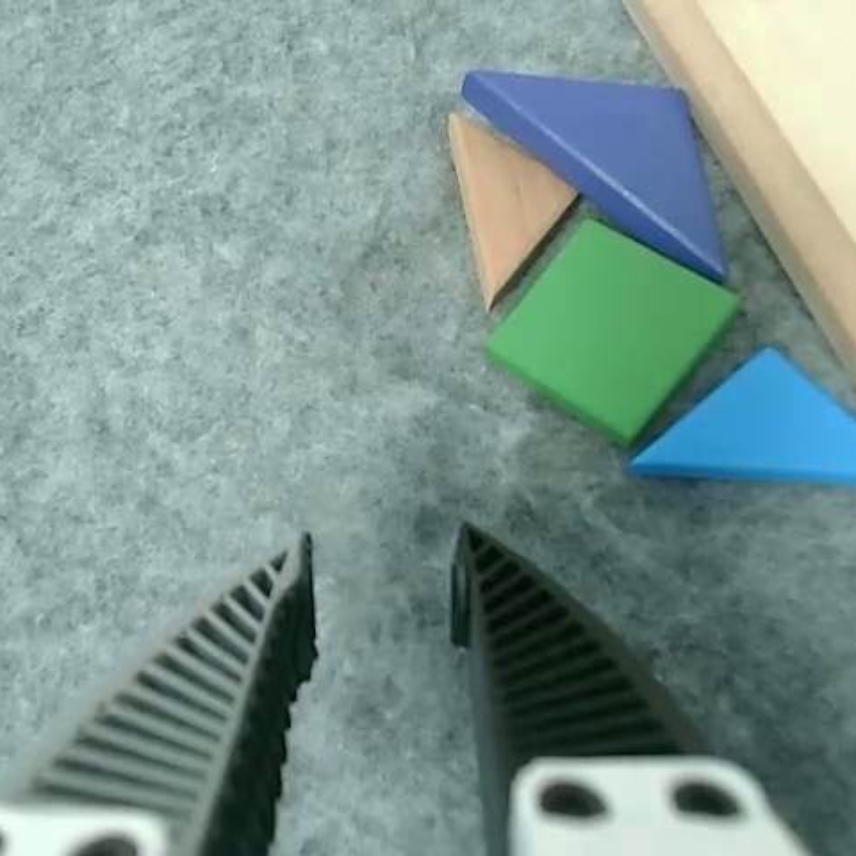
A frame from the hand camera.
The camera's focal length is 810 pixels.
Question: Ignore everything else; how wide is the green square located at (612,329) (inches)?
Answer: Around 1.3 in across.

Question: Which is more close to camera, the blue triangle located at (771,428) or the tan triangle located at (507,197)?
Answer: The blue triangle is closer.

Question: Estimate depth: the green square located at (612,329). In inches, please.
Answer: That's 5.8 in.

